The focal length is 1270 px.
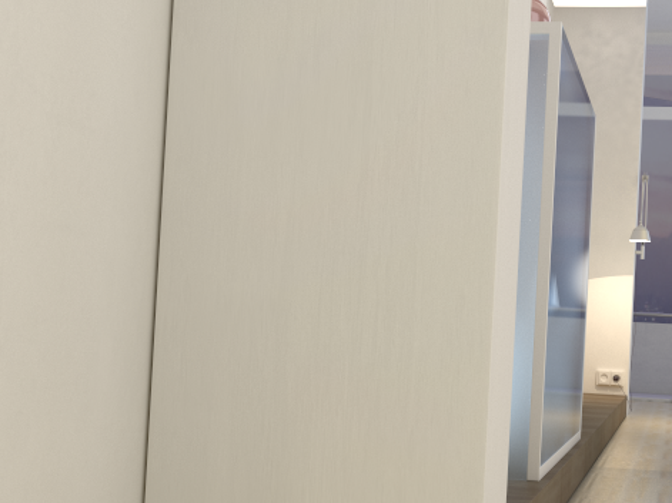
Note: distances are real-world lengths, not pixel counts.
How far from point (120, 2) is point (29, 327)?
692mm

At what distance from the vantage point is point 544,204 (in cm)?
381

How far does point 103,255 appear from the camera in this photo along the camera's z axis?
2462 mm

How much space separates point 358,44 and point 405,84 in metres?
0.13

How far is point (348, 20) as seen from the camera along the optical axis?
2617 mm

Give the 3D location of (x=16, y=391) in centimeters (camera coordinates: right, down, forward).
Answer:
(-54, 24, 216)

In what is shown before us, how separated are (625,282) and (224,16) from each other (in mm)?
7411

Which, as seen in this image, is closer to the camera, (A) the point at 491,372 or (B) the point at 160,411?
(A) the point at 491,372

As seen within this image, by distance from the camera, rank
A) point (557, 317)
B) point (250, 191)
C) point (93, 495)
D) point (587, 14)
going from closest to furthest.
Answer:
point (93, 495)
point (250, 191)
point (557, 317)
point (587, 14)

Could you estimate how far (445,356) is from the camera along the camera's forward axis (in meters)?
2.51

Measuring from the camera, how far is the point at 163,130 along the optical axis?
8.92 feet

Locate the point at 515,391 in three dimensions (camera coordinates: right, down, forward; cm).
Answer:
(54, 42, 380)

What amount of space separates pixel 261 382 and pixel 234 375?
6cm

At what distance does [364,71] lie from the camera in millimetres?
2601

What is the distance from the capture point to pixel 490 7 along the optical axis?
8.33ft

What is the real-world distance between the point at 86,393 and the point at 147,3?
31.8 inches

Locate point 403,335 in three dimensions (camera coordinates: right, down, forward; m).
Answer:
(0.14, 0.17, 2.54)

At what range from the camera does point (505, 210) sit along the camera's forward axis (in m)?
2.61

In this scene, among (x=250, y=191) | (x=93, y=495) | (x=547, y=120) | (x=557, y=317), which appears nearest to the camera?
(x=93, y=495)

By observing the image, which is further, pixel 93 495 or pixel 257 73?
pixel 257 73

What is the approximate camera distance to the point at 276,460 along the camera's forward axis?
2595 millimetres

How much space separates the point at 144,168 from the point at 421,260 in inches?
23.7

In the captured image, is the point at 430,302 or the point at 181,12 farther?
the point at 181,12
